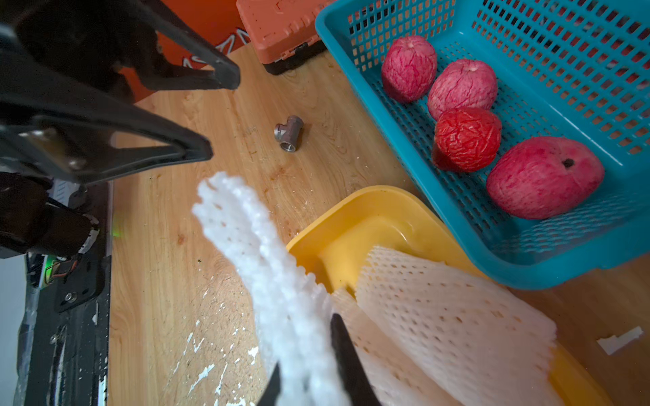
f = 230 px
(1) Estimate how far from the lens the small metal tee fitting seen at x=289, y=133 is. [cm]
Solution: The small metal tee fitting seen at x=289, y=133 sits about 33.9cm away.
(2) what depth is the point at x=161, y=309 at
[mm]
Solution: Maybe 300mm.
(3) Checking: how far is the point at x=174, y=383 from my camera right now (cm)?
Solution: I'd say 26.2cm.
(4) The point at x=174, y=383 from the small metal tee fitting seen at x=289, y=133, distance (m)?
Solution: About 0.323m apart.
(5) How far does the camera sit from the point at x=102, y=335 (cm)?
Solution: Approximately 30.5cm.
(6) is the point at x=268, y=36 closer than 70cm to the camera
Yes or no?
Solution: Yes
